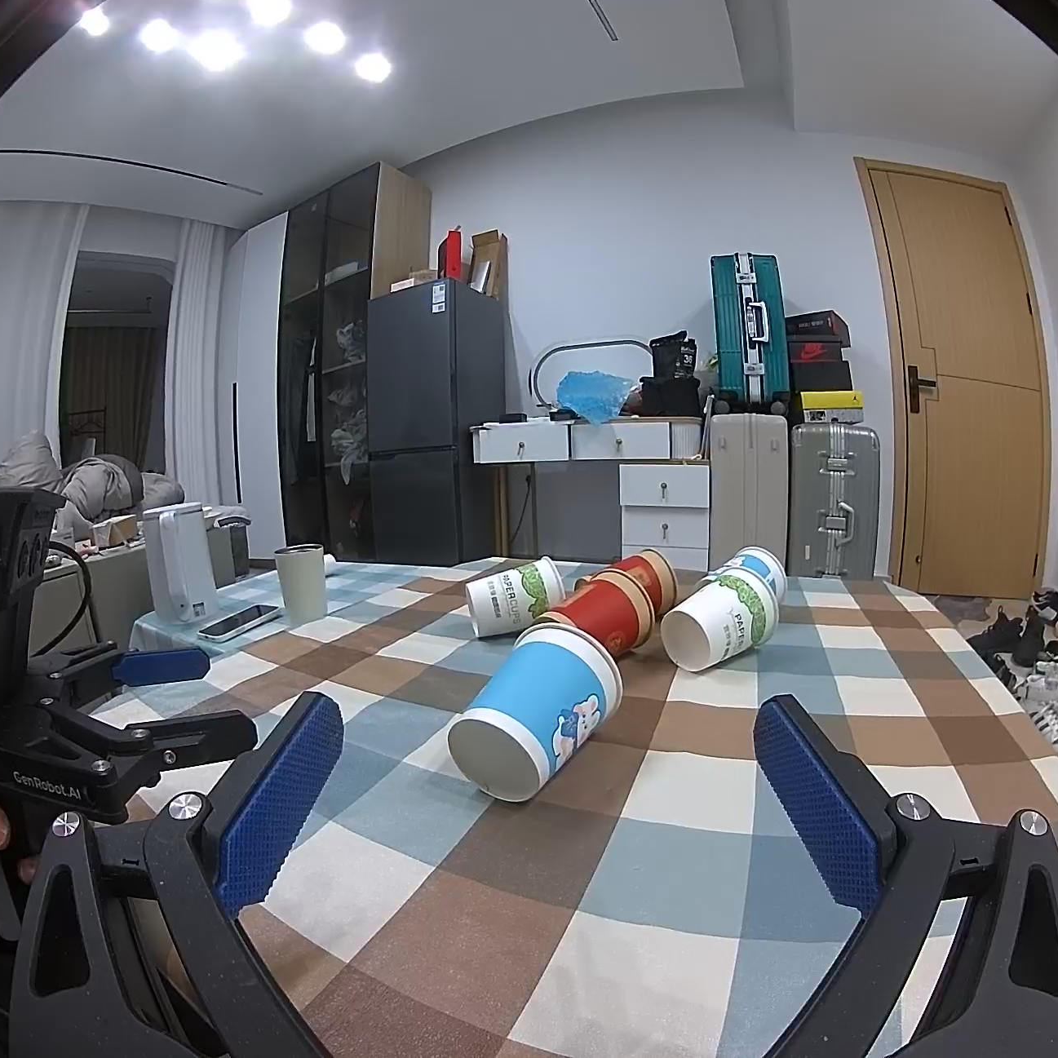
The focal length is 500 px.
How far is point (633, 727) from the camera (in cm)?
30.5
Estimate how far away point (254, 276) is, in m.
2.464
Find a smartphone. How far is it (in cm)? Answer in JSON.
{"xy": [260, 614], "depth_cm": 80.0}
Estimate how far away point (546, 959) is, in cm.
13.9
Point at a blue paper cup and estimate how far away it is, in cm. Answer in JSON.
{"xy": [555, 688], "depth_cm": 24.7}
